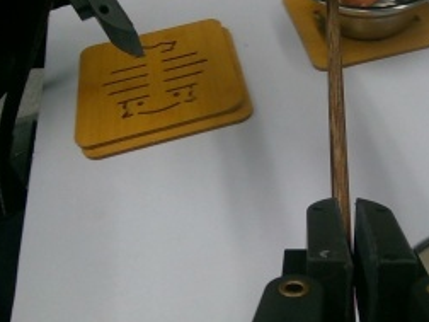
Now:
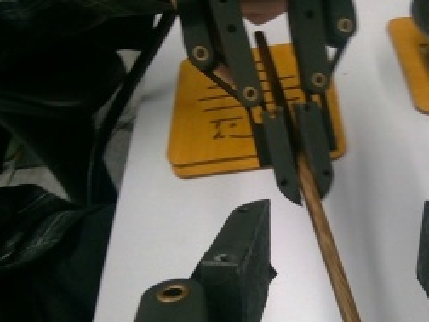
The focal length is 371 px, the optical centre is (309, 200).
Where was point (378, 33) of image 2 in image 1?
[275, 6]
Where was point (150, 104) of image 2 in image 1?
[53, 92]
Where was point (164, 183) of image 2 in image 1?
[75, 166]
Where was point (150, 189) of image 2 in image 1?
[61, 175]
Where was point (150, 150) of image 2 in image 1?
[57, 137]
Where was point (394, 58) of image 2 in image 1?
[291, 26]
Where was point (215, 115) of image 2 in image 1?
[121, 96]
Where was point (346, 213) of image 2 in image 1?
[258, 166]
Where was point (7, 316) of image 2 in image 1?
out of view
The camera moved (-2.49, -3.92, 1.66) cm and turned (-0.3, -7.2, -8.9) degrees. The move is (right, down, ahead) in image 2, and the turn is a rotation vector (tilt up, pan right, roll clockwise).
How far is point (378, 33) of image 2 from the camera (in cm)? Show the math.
Same point in image 1: (275, 6)
Lens distortion: small
Without the rotation = (275, 6) rotated by (0.3, 7.2, 8.9) degrees = (352, 4)
Parallax in y = 4 - 33 = -29 px
Pixels from centre = 4 - 200 = -196 px
Depth = (focal length · move down - pixels from centre · move ahead) / parallax = (371 · (-3.92) - (-196) · 1.66) / (-29) = (-1454.32 - (-325.36)) / (-29) = -1128.96 / (-29) = 38.9 cm
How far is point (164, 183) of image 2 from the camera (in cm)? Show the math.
Same point in image 1: (75, 166)
Lens distortion: small
Without the rotation = (75, 166) rotated by (0.3, 7.2, 8.9) degrees = (143, 136)
Parallax in y = 136 - 183 = -47 px
Pixels from centre = 136 - 200 = -64 px
Depth = (focal length · move down - pixels from centre · move ahead) / parallax = (371 · (-3.92) - (-64) · 1.66) / (-47) = (-1454.32 - (-106.24)) / (-47) = -1348.08 / (-47) = 28.7 cm
